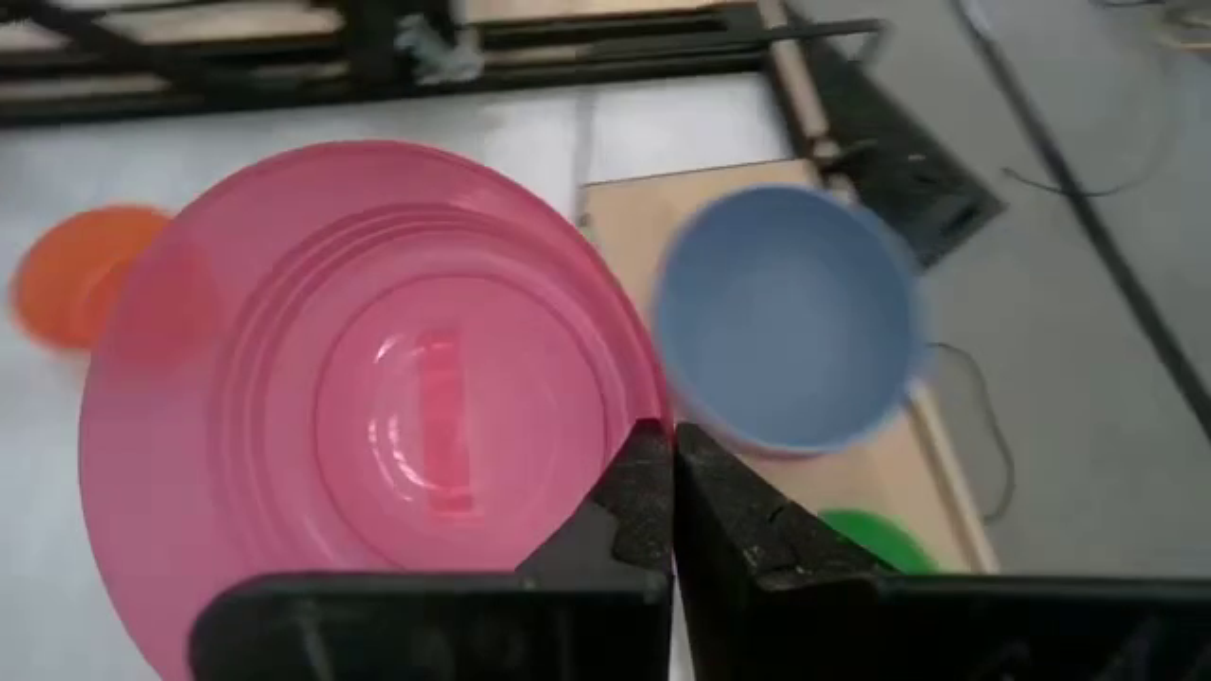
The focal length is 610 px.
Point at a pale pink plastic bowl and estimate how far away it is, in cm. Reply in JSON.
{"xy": [371, 388], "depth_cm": 14.7}
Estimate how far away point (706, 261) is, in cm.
35.9
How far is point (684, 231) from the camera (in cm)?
34.4
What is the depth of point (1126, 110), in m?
2.009
